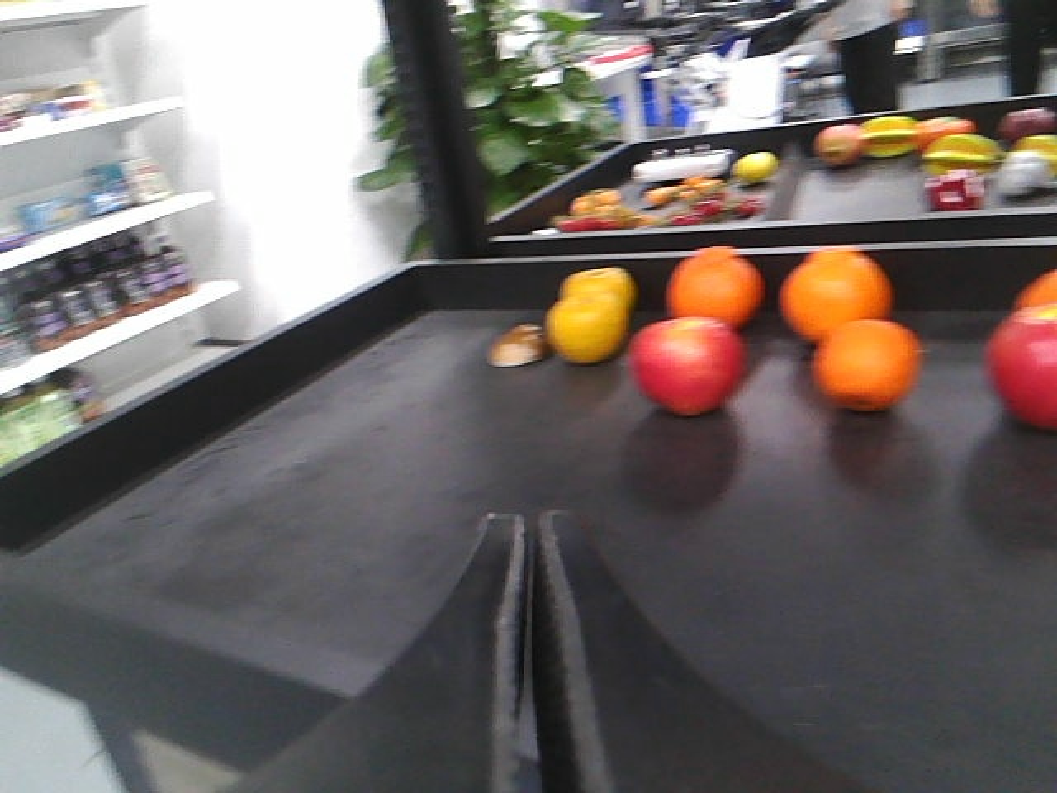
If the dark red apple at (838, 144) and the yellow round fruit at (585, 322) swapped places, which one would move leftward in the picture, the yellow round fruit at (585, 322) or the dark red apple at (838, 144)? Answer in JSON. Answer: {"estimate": "the dark red apple"}
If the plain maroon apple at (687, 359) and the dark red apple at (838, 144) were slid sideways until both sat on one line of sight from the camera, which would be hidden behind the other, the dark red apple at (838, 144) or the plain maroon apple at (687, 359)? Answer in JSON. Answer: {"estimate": "the dark red apple"}
